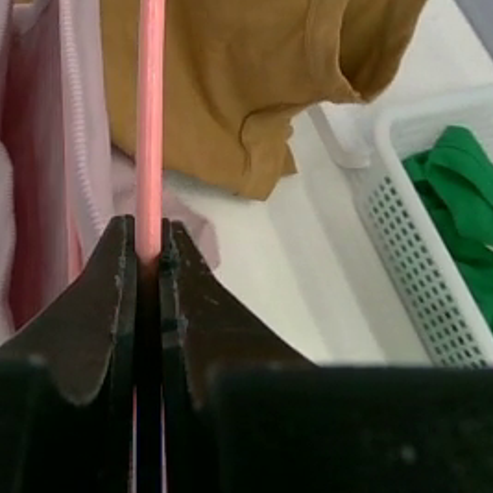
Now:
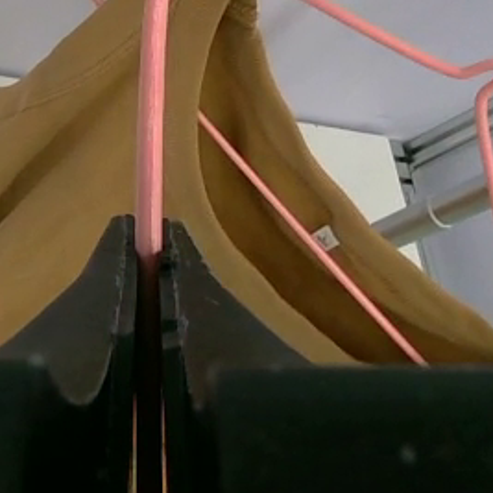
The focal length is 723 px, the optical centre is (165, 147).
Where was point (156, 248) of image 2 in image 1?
on the gripper
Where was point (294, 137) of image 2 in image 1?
out of view
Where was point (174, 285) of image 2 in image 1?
on the gripper
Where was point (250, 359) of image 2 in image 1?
on the gripper
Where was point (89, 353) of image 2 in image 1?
on the gripper
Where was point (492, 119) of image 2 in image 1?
out of view
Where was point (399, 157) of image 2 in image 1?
out of view
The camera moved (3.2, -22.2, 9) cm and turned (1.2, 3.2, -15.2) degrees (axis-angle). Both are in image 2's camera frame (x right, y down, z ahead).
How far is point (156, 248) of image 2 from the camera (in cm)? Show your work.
Match in image 1: it moves with the camera, so can't triangulate
Depth ≈ 12.5 cm
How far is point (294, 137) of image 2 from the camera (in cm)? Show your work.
Match in image 1: out of view, so can't triangulate
Depth ≈ 31.8 cm
